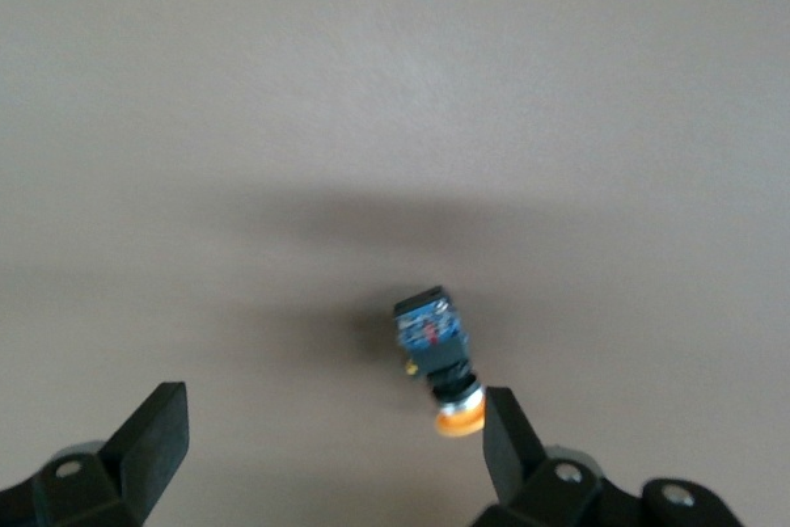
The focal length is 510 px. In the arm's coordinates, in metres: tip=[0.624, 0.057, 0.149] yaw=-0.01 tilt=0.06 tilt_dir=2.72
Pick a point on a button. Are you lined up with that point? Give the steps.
Button: at (434, 350)
Where the gripper would land: (367, 287)
Gap right in the picture ≈ 0.040 m
Gap up in the picture ≈ -0.030 m
Picture right, in the arm's axes = (cos(yaw), sin(yaw)) = (cos(-0.01), sin(-0.01)) = (1.000, -0.010)
Picture up, in the arm's axes = (-sin(yaw), cos(yaw)) = (0.010, 1.000)
Move = gap right · picture right + gap up · picture up = 0.040 · (1.000, -0.010) + (-0.030) · (0.010, 1.000) = (0.040, -0.030) m
New position = tip + move = (0.624, 0.057) + (0.040, -0.030) = (0.664, 0.027) m
Length of the move = √(0.040² + (-0.030)²) = 0.050 m
Lined up (within 0.02 m)? 0.050 ≥ 0.02, so no
